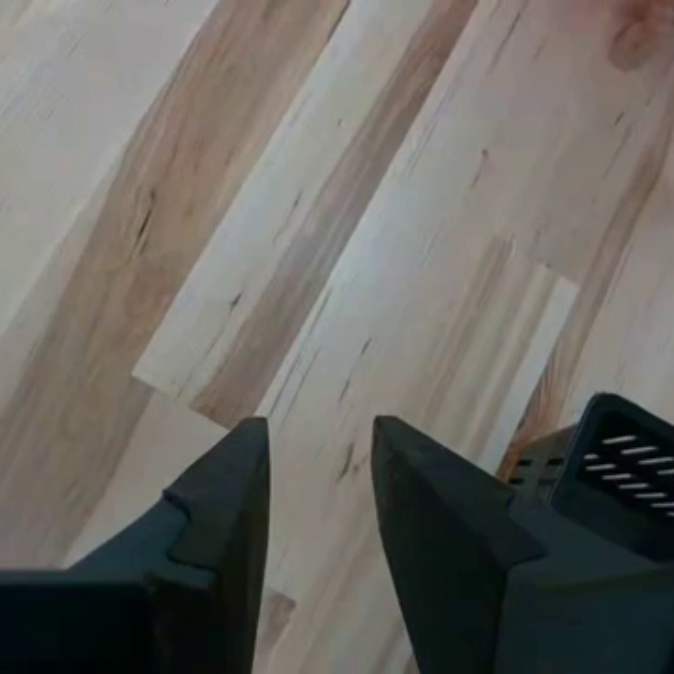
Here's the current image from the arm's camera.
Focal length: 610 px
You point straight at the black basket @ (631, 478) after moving 0.110 meters right and 0.056 meters down.
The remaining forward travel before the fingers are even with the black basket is 0.078 meters.
